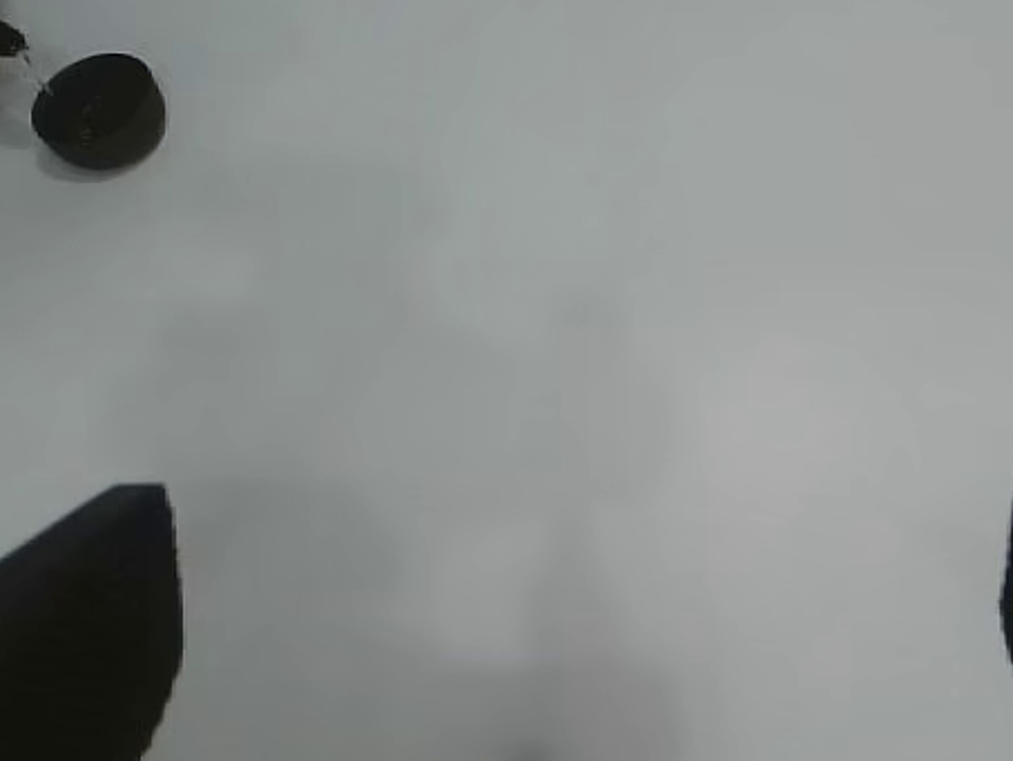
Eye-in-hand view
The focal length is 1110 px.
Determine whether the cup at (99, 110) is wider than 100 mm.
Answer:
No
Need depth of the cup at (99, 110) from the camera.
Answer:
42.4 cm
